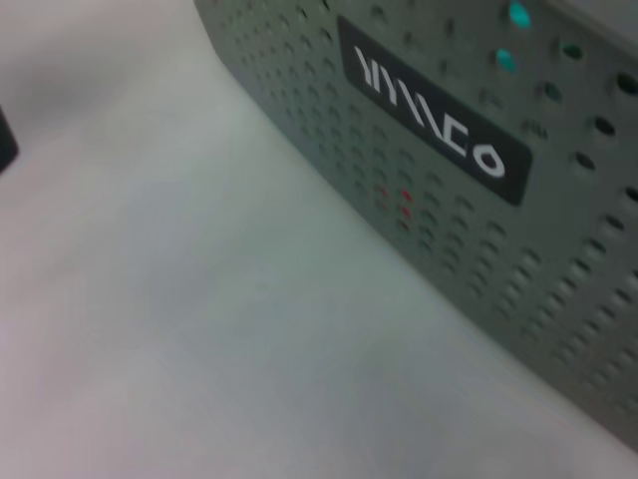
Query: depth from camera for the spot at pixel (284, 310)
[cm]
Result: 23.0 cm or so.
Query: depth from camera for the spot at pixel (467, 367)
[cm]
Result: 21.4 cm or so.
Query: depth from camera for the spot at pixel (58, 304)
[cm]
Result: 24.2 cm or so.
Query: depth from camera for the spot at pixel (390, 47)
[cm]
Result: 13.0 cm or so.
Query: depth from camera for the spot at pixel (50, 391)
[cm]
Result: 22.8 cm or so.
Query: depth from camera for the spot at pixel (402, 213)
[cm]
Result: 19.1 cm or so.
